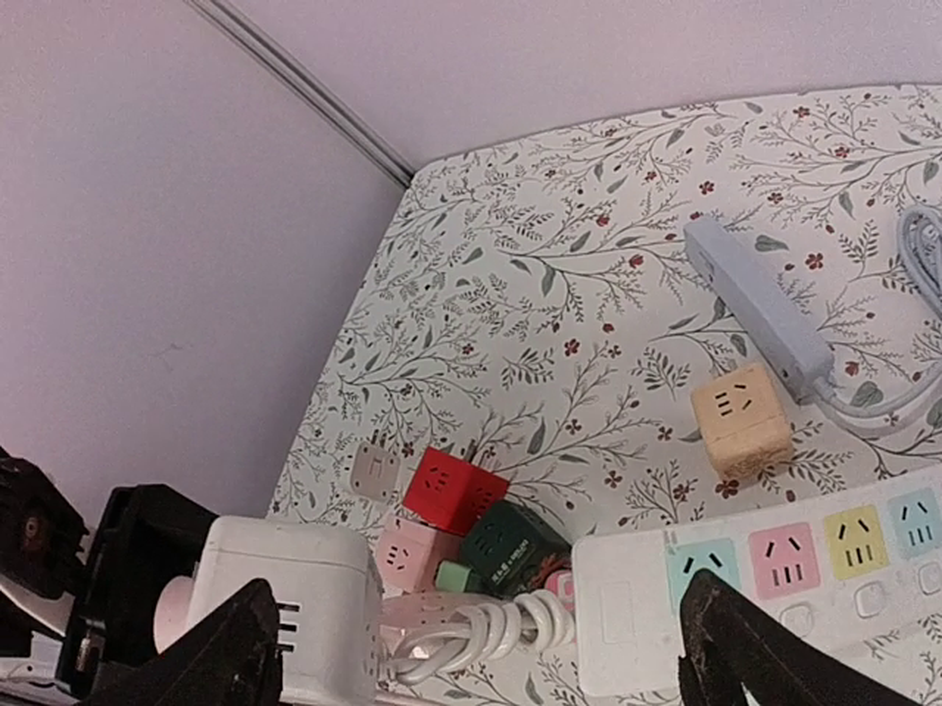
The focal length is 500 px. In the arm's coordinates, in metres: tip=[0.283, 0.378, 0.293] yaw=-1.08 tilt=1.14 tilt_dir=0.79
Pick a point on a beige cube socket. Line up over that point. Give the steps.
Beige cube socket: pixel (741, 415)
Where the gripper would land: (654, 623)
Error right in the picture: about 0.059 m
Error up in the picture: about 0.118 m
Picture right, in the arm's axes = (cos(yaw), sin(yaw)) = (cos(-1.08), sin(-1.08)) = (0.471, -0.882)
Picture up, in the arm's axes = (-sin(yaw), cos(yaw)) = (0.882, 0.471)
Move = error right * picture right + error up * picture up = 0.059 * (0.471, -0.882) + 0.118 * (0.882, 0.471) = (0.132, 0.004) m
Target = tip + move = (0.283, 0.378) + (0.132, 0.004) = (0.415, 0.382) m
Length of the move = sqrt(0.132^2 + 0.004^2) = 0.132 m
Lined up to begin with (within 0.02 m)? 0.132 >= 0.02, so no
